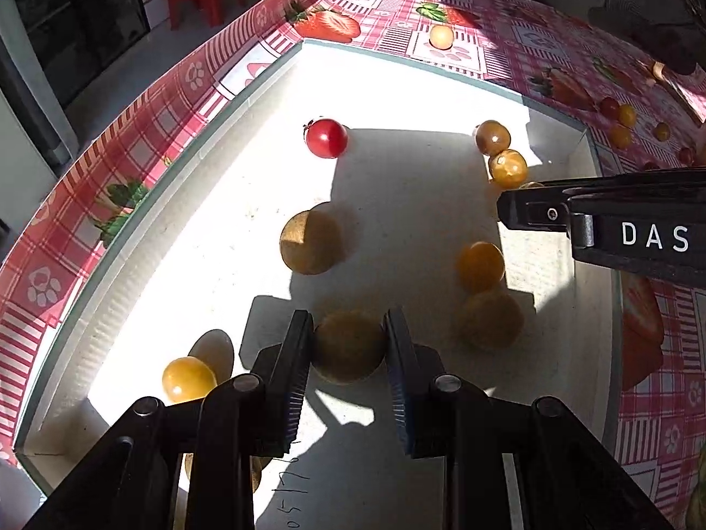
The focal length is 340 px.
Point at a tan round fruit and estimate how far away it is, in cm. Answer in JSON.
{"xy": [310, 242], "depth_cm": 12.9}
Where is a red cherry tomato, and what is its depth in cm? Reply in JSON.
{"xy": [324, 137], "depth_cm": 17.0}
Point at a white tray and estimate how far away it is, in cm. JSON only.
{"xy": [195, 265], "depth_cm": 14.4}
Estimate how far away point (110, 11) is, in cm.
114.4
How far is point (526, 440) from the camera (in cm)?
5.9
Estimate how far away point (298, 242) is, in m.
0.129
